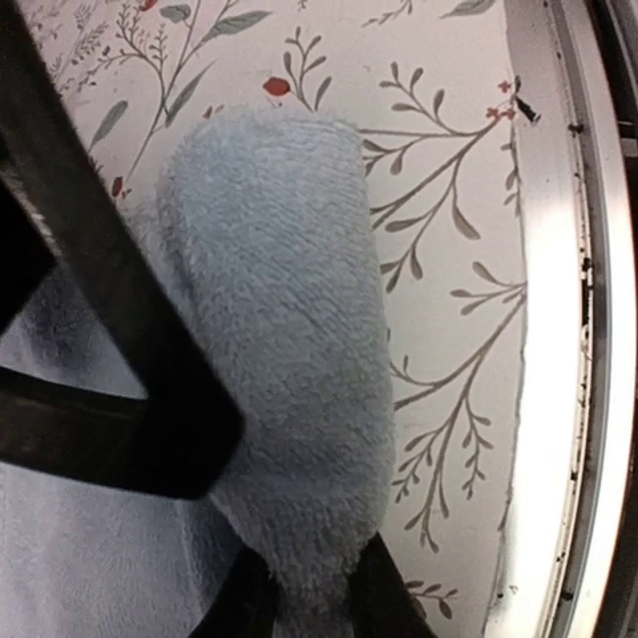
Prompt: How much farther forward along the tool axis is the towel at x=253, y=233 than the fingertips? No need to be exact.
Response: Around 4 centimetres.

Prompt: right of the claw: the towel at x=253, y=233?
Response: Nope.

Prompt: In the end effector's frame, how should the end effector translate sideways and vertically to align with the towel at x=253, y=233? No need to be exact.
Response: 1 centimetre to the left; 6 centimetres up.

